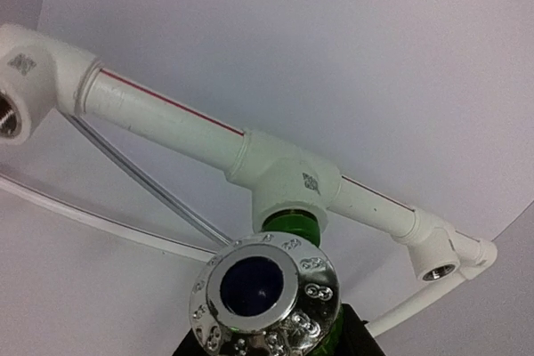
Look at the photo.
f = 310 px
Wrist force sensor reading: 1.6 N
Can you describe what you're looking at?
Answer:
I see white pipes with red stripes and several fittings against a pale background, with a green valve topped by a shiny metal handle with a dark blue centre in front.
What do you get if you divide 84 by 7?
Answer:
84 divided by 7 is 12.
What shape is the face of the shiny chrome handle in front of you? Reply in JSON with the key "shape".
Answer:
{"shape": "round"}
How far are the gripper fingertips from the green faucet at x=267, y=295, in centimetres?
Answer:
I'd put it at 3.4 cm.
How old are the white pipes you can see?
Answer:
I can't tell how old the pipes are from a photo.
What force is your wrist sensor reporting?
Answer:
It reads 1.6 N.
